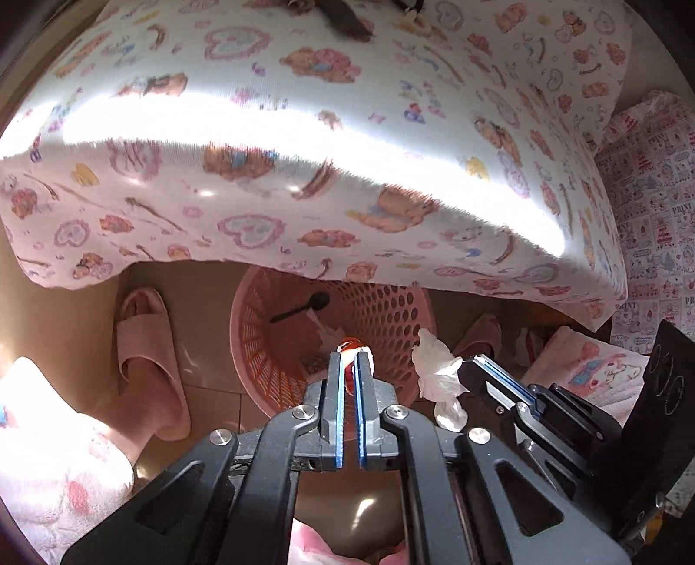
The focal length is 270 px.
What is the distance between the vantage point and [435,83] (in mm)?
104

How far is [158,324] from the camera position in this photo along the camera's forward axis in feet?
1.196

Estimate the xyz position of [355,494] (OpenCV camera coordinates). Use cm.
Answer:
(2.1, 44.5, 45.8)

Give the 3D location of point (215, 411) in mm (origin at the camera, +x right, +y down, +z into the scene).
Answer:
(-236, 220, 408)

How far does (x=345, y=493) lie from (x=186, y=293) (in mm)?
519

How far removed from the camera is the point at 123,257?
0.189m

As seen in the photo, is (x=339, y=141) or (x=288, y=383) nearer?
(x=339, y=141)

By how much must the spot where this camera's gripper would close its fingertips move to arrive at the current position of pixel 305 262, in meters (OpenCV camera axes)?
(-0.027, -0.053, 0.046)

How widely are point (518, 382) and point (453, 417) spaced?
0.154ft

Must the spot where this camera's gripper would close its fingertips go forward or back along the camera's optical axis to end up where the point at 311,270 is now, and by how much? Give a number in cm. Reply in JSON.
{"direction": "forward", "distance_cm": 6.2}

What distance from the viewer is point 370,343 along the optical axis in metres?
0.451

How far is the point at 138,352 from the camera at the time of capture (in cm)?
31.5

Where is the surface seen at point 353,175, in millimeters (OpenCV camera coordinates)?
(3, -36, 79)

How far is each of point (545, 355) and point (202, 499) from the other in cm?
46.5

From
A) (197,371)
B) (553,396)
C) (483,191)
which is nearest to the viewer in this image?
(483,191)

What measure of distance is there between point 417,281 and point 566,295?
0.434 feet

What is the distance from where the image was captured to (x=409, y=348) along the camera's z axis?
0.348 m

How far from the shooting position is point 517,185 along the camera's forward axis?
0.356 ft

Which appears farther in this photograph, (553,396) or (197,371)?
(197,371)

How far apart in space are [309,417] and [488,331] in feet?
2.071

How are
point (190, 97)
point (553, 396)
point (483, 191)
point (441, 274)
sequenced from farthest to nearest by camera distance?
point (441, 274) > point (553, 396) > point (483, 191) > point (190, 97)

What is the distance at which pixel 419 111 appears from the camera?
0.093m

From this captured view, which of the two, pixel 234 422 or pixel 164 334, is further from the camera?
pixel 234 422

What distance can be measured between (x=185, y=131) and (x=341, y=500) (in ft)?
2.089

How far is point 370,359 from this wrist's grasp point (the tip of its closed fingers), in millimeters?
14

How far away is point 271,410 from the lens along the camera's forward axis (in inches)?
9.61

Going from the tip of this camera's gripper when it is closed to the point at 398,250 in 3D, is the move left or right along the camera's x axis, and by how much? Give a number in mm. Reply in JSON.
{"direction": "right", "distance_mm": 30}
